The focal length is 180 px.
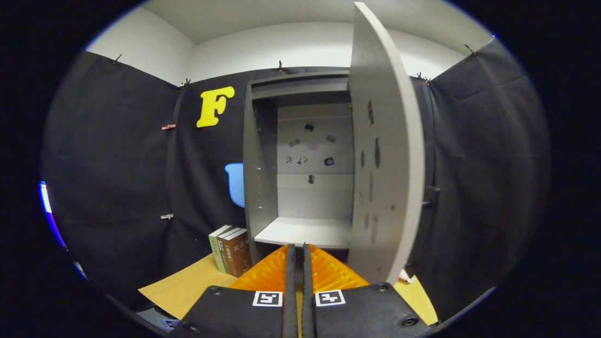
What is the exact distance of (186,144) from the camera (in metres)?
0.688

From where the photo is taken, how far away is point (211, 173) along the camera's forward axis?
0.677 metres

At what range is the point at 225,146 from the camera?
670mm

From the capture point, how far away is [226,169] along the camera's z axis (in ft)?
2.198

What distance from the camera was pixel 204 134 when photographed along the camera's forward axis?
27.01 inches

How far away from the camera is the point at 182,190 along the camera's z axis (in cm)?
69.0

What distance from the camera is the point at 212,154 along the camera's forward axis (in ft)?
2.221

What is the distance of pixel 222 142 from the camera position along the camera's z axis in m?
0.673

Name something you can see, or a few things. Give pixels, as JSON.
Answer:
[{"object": "books", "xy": [231, 250]}, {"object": "table", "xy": [187, 289]}, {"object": "cabinet door", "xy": [386, 152]}, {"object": "shelf", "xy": [305, 232]}, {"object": "open cabinet", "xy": [259, 184]}]
